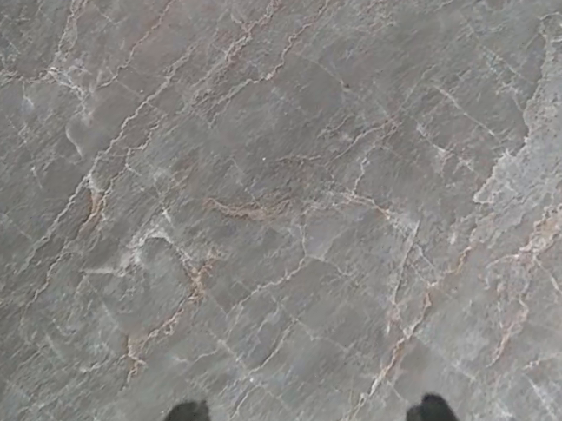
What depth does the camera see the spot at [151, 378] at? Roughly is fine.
around 0.22 m
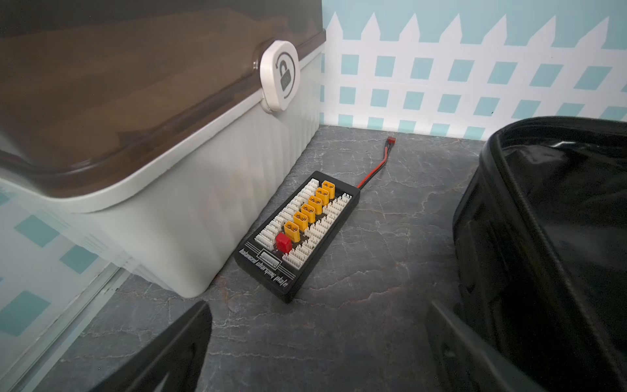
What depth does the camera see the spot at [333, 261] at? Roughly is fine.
around 0.22 m
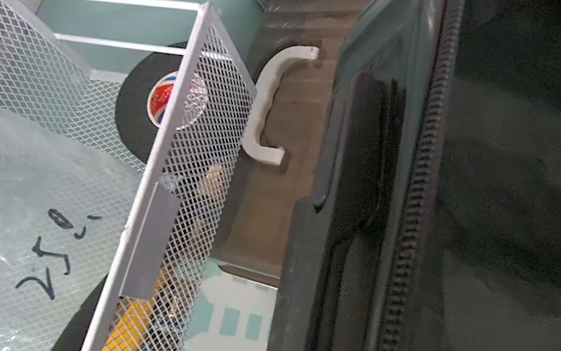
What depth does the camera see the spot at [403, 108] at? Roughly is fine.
around 0.10 m
